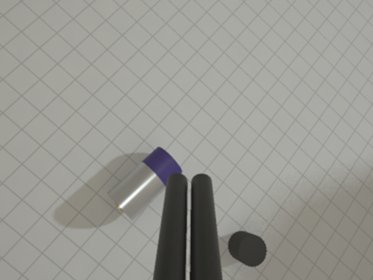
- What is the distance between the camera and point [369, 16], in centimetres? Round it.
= 40
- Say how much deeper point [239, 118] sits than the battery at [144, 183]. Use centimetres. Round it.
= 7
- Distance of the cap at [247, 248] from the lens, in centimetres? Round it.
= 29
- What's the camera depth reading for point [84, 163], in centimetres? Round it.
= 29
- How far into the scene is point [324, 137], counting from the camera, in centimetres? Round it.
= 35
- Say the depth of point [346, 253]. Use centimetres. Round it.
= 34
